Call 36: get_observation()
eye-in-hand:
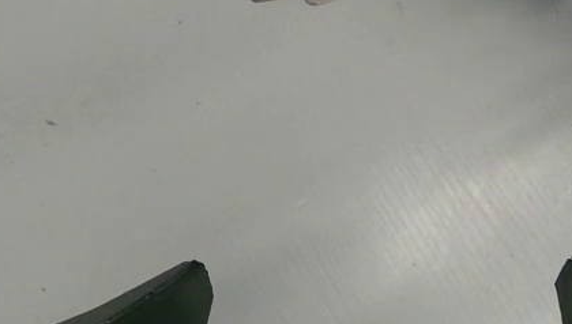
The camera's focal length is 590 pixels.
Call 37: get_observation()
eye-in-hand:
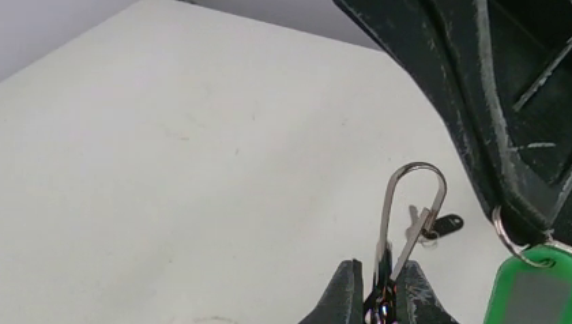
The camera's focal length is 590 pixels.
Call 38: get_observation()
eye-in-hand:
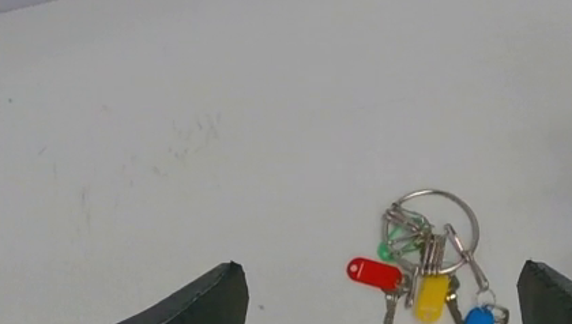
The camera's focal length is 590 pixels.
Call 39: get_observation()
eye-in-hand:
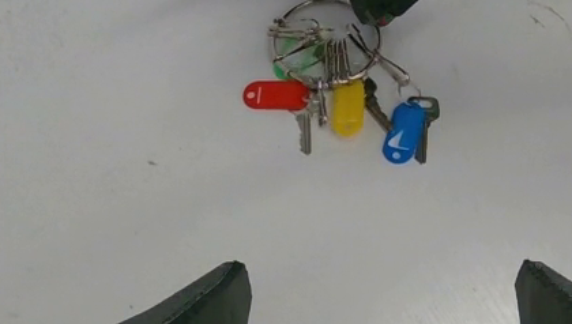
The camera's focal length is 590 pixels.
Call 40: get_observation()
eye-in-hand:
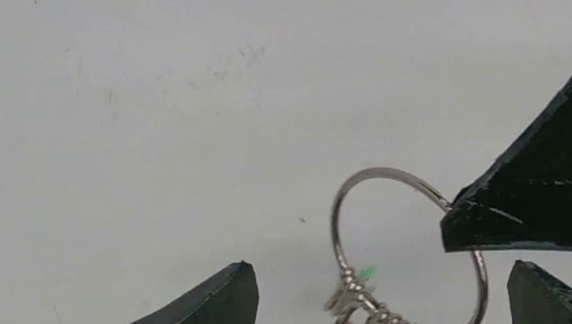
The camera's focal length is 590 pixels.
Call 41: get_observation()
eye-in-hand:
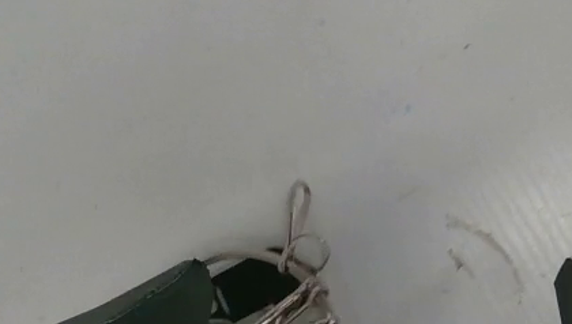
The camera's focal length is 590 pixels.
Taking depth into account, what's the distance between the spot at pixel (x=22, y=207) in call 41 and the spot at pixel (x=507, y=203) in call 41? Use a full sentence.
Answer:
The vector from the spot at pixel (x=22, y=207) in call 41 to the spot at pixel (x=507, y=203) in call 41 has a length of 0.217 m.
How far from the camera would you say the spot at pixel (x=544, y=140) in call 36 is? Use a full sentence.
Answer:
The camera is separated from the spot at pixel (x=544, y=140) in call 36 by 0.356 m.
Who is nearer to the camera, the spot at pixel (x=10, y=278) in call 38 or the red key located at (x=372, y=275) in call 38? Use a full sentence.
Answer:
Comparing the spot at pixel (x=10, y=278) in call 38 with the red key located at (x=372, y=275) in call 38, the nearer to the camera is the red key located at (x=372, y=275) in call 38.
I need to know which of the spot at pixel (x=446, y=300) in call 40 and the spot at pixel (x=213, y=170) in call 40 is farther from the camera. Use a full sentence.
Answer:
Given the spot at pixel (x=446, y=300) in call 40 and the spot at pixel (x=213, y=170) in call 40, the farther one from the lens is the spot at pixel (x=213, y=170) in call 40.
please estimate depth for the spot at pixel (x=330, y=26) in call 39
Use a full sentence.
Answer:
Seen from the camera, the spot at pixel (x=330, y=26) in call 39 lies at a depth of 0.462 m.
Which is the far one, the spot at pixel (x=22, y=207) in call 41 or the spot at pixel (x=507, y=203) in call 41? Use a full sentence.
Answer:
Of the spot at pixel (x=22, y=207) in call 41 and the spot at pixel (x=507, y=203) in call 41, the one with the larger depth is the spot at pixel (x=22, y=207) in call 41.
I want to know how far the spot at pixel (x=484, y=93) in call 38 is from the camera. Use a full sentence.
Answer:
From the look of it, the spot at pixel (x=484, y=93) in call 38 is 0.569 m from the camera.
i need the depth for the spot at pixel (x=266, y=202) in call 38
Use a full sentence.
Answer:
Looking through the camera, the spot at pixel (x=266, y=202) in call 38 is about 0.558 m away.
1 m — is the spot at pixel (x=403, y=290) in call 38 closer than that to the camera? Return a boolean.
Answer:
True
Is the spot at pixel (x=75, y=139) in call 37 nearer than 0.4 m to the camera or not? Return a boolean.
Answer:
False
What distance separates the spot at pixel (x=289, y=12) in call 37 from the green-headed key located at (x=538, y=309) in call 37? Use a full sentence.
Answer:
The distance of the spot at pixel (x=289, y=12) in call 37 from the green-headed key located at (x=538, y=309) in call 37 is about 0.882 m.
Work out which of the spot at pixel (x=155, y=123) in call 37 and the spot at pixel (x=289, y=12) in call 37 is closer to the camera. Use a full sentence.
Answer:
Looking at the spot at pixel (x=155, y=123) in call 37 and the spot at pixel (x=289, y=12) in call 37, the camera sits closer to the spot at pixel (x=155, y=123) in call 37.
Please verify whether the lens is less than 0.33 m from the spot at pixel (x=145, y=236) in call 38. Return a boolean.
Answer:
False
